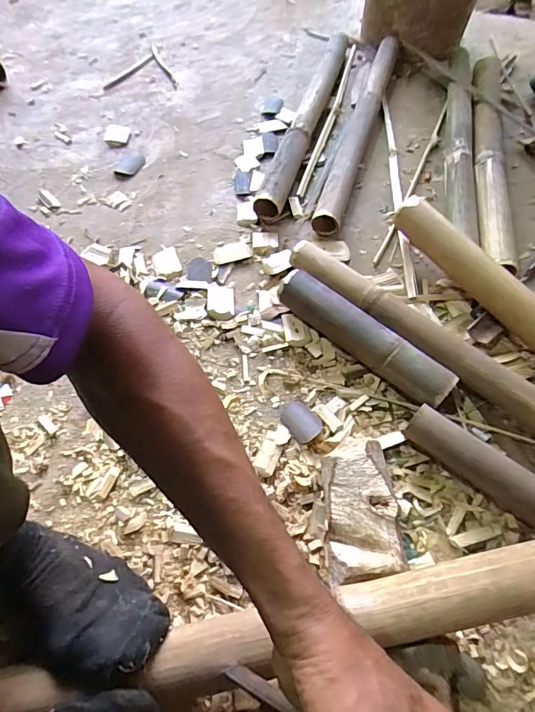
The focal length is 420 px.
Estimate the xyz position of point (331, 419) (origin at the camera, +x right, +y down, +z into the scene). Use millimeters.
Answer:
(83, 82, 549)

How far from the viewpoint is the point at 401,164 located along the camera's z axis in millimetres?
811

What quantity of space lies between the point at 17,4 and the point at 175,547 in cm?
142.8

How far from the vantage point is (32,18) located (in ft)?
3.58

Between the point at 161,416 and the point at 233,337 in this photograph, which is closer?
the point at 161,416

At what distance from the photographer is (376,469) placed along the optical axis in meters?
0.47

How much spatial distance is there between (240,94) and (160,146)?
25.3 centimetres

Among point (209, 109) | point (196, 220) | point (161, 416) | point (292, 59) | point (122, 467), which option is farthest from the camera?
point (292, 59)

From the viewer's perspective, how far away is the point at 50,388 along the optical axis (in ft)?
1.90

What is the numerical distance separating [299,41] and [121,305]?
1114mm

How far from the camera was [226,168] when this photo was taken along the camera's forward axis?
0.81 metres

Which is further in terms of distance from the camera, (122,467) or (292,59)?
(292,59)

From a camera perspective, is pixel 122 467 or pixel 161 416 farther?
pixel 122 467

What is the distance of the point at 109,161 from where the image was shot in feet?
2.68

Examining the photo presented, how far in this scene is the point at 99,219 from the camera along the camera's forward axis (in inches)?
29.25

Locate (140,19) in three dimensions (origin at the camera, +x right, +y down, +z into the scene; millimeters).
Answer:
(-340, -904, 1090)

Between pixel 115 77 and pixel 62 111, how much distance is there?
0.16 m

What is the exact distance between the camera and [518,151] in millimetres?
811

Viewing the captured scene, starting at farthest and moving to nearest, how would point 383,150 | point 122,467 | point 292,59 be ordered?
point 292,59 → point 383,150 → point 122,467

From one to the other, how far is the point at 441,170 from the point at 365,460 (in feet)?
2.03

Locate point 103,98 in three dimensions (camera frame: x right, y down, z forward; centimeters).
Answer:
(-36.4, -57.6, 91.4)

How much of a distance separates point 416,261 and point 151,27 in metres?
0.99

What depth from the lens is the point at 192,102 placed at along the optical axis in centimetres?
90.3
